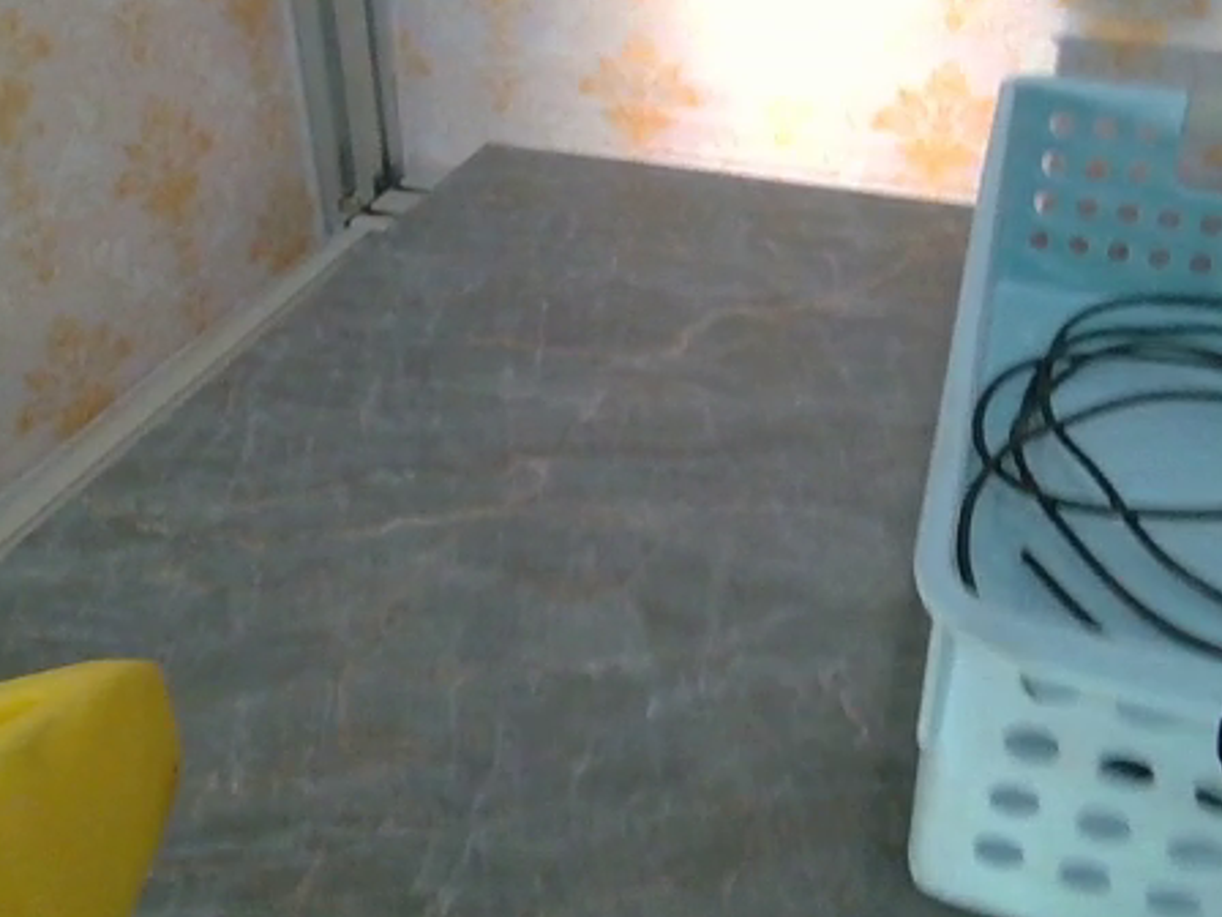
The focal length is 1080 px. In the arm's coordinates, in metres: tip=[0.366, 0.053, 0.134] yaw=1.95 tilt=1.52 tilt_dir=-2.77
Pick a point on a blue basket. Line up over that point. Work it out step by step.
Blue basket: pixel (1095, 809)
Going straight down, the gripper lands: below the image
Gap right in the image ≈ 0.069 m
Gap up in the image ≈ 0.048 m
Image right, in the arm's axes = (cos(yaw), sin(yaw)) = (cos(1.95), sin(1.95)) = (-0.370, 0.929)
Image up, in the arm's axes = (-sin(yaw), cos(yaw)) = (-0.929, -0.370)
Move = gap right · image right + gap up · image up = 0.069 · (-0.370, 0.929) + 0.048 · (-0.929, -0.370) = (-0.070, 0.046) m
New position = tip + move = (0.366, 0.053) + (-0.070, 0.046) = (0.296, 0.099) m
Length of the move = √((-0.070)² + 0.046²) = 0.084 m
Already lined up (within 0.02 m)? 0.084 ≥ 0.02, so no
